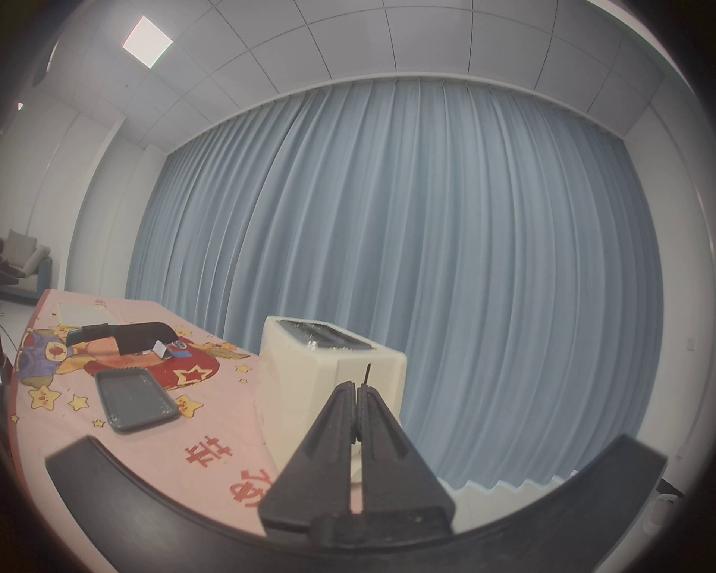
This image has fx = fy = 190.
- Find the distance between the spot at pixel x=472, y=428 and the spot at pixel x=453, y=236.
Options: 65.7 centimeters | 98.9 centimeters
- 98.9 centimeters
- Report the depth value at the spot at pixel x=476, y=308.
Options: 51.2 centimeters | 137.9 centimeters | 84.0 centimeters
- 84.0 centimeters
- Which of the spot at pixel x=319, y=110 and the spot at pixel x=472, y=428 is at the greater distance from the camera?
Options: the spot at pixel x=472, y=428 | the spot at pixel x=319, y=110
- the spot at pixel x=319, y=110
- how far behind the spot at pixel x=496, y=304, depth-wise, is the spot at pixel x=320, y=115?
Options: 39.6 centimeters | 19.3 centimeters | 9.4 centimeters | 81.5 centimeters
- 39.6 centimeters
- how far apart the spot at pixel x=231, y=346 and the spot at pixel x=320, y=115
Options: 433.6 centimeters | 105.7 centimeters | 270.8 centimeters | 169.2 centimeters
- 169.2 centimeters
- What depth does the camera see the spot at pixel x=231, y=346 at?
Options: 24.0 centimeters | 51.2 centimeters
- 51.2 centimeters
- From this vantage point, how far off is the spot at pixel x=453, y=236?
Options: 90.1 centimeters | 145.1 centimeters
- 90.1 centimeters
